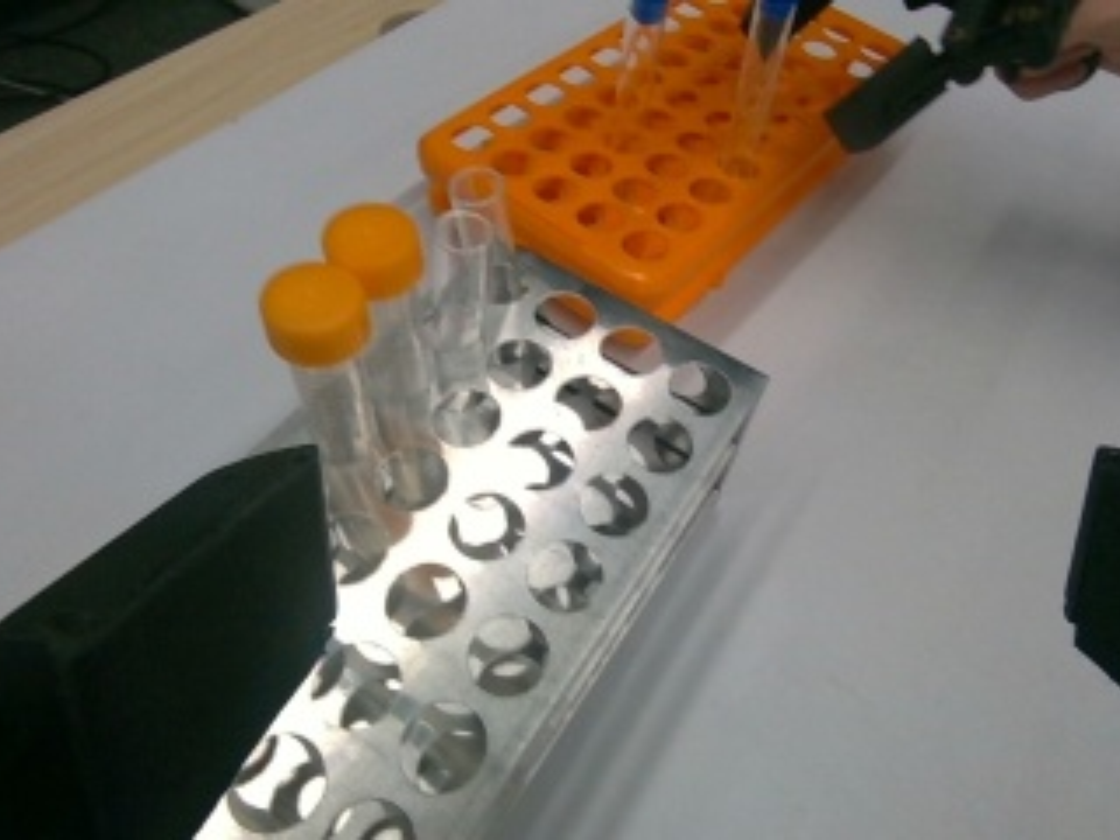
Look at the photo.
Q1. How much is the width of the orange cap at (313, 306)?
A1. approximately 2.0 centimetres

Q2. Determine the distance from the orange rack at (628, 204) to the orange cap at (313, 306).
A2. approximately 17.1 centimetres

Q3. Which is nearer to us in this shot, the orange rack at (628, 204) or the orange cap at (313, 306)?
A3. the orange cap

